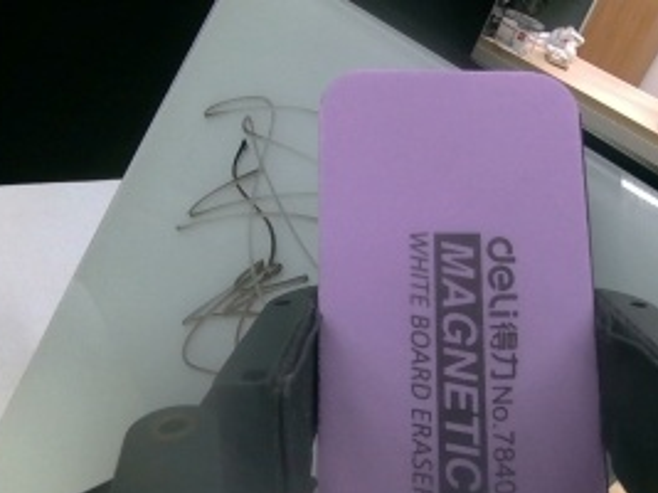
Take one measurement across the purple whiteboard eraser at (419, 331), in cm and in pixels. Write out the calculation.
Actual span ≈ 4.6 cm
Edges: (321, 331), (592, 331)
Span in the image = 592 - 321 = 271 px
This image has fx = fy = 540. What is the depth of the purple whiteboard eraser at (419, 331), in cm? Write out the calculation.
Depth = focal length × actual span / span in the image = 540 × 4.6 / 271 = 9.2 cm
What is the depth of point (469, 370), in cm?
9.1
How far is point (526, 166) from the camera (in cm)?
9.4
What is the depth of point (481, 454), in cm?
8.9
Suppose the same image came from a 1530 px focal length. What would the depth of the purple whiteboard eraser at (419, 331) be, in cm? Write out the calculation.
Depth = focal length × actual span / span in the image = 1530 × 4.6 / 271 = 26.0 cm
